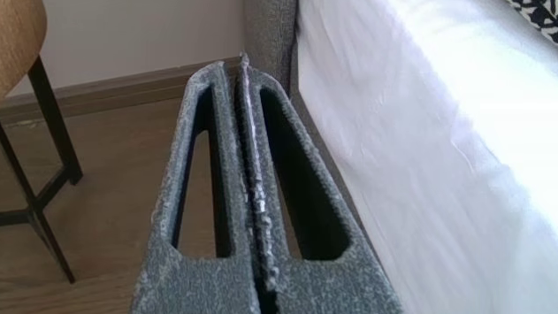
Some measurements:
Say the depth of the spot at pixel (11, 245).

92.8 cm

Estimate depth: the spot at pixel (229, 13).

108.1 cm

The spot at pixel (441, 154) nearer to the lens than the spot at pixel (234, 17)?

Yes

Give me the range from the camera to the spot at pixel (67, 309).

86.7 cm

